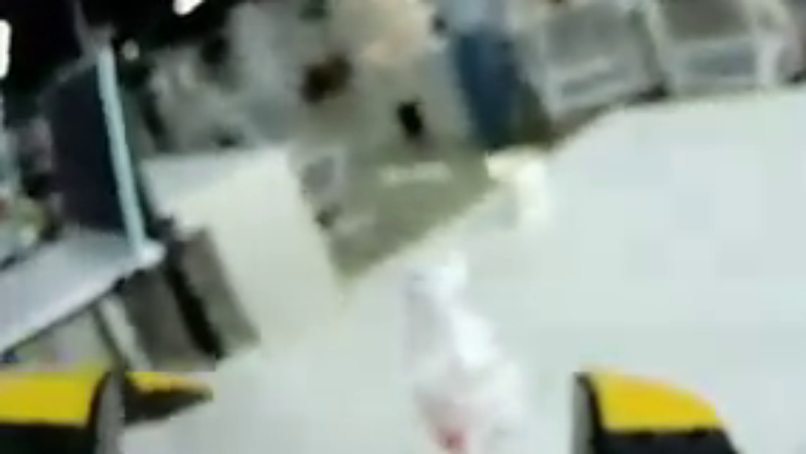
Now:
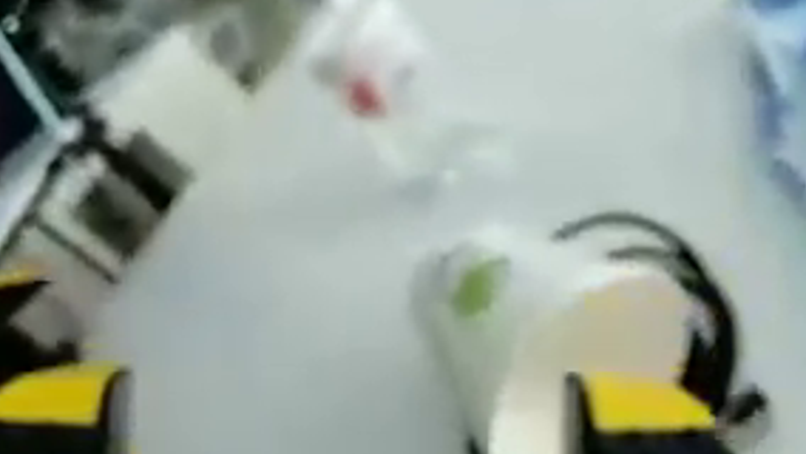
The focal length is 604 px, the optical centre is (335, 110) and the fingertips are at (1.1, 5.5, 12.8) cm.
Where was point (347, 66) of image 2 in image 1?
[448, 415]
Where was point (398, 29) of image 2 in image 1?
[510, 394]
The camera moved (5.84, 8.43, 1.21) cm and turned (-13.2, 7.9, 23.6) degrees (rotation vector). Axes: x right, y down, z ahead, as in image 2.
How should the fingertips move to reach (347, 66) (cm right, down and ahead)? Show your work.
In image 1: (448, 415)
Lens distortion: too large to triangulate
Depth by eye ≈ 30.8 cm
Right of the camera = (x − centre x) × depth / focal length = (347 − 335) × 30.8 / 604 = 0.6 cm
Down from the camera = (y − centre y) × depth / focal length = (66 − 110) × 30.8 / 604 = -2.2 cm
Offset = (right, down, depth) − fingertips = (0.6, -2.2, 30.8) − (1.1, 5.5, 12.8) = (-0.5, -7.7, 18.0) cm
Between the fingers? no
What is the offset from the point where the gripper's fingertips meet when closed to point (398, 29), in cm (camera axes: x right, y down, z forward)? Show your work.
In image 1: (510, 394)
Lens distortion: too large to triangulate
Depth by eye ≈ 30.9 cm
Right of the camera = (x − centre x) × depth / focal length = (398 − 335) × 30.9 / 604 = 3.2 cm
Down from the camera = (y − centre y) × depth / focal length = (29 − 110) × 30.9 / 604 = -4.1 cm
Offset = (right, down, depth) − fingertips = (3.2, -4.1, 30.9) − (1.1, 5.5, 12.8) = (2.1, -9.6, 18.1) cm
Between the fingers? no
